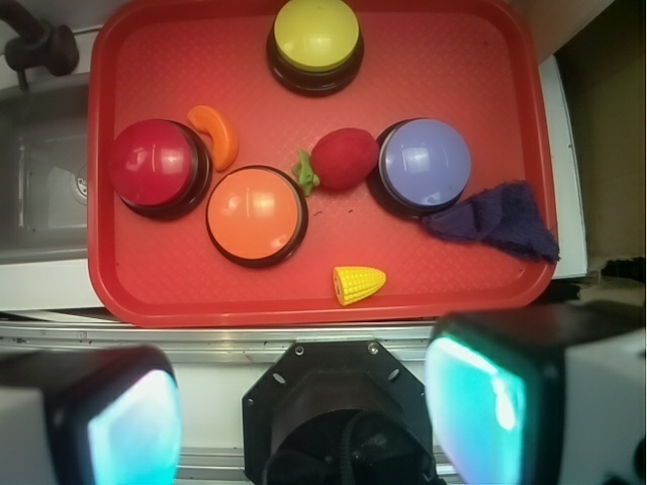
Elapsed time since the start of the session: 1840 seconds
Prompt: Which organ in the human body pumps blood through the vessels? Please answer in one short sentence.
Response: The heart pumps blood through the vessels.

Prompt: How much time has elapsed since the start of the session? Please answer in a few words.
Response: 1840 seconds

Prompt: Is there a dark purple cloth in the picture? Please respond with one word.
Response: Yes

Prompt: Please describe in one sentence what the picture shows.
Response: A red tray holds several colourful round buttons, some toy food items and a dark cloth, with parts of a robotic gripper visible at the bottom and a sink at the left.

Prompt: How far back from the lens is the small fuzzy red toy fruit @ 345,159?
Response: Estimated at 25.5 cm.

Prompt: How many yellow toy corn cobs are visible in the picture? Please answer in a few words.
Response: One toy corn cob

